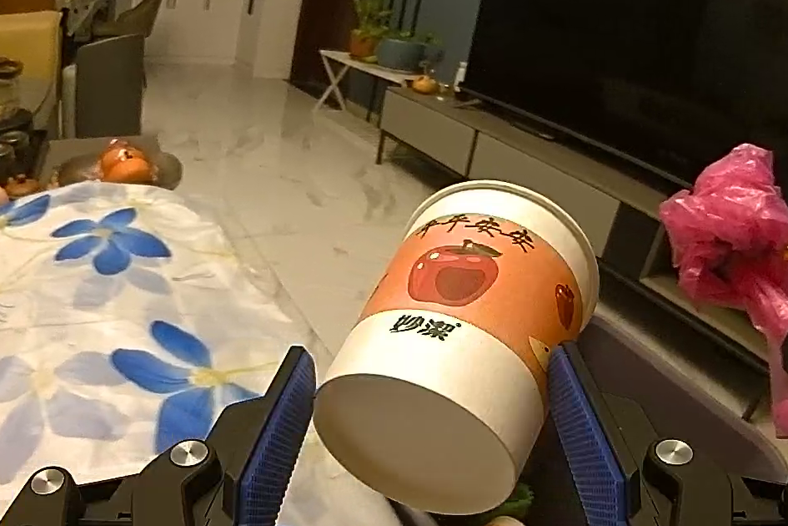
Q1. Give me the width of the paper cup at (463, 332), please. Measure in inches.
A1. 1.9in

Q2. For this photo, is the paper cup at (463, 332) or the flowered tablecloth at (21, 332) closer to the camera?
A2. the paper cup

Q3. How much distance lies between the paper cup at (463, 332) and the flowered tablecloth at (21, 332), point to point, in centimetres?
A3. 25.8cm

